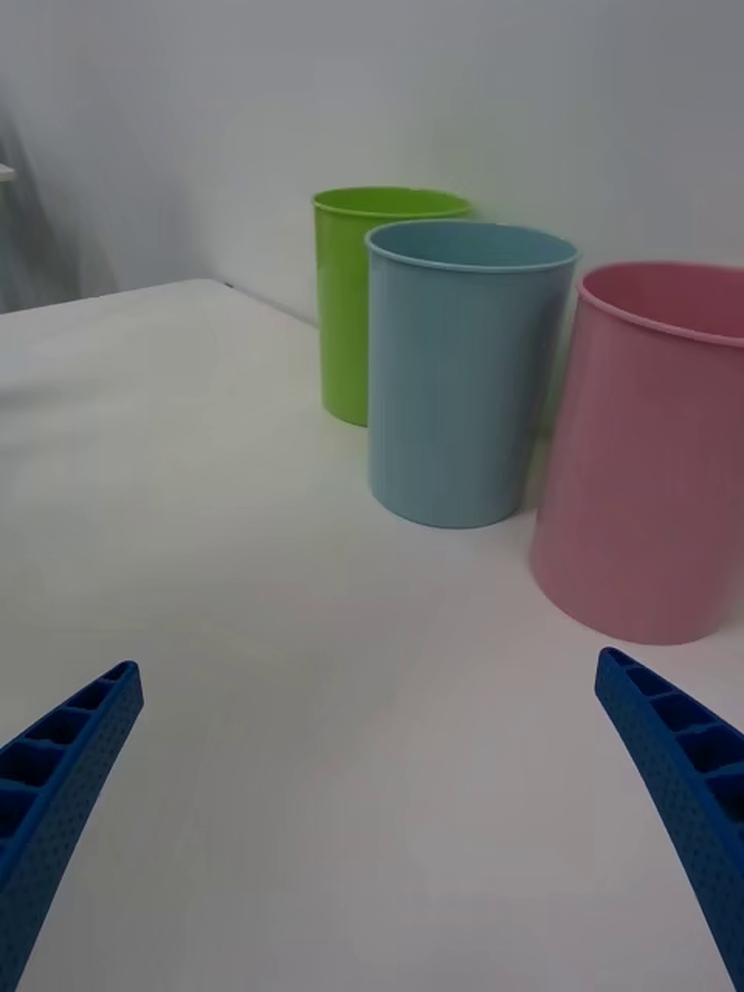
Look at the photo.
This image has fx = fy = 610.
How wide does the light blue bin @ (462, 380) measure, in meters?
0.146 m.

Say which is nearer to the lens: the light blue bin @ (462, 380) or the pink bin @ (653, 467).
The pink bin.

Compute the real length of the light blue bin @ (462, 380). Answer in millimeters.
269 mm.

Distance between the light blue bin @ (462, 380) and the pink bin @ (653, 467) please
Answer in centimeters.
15.5 cm.

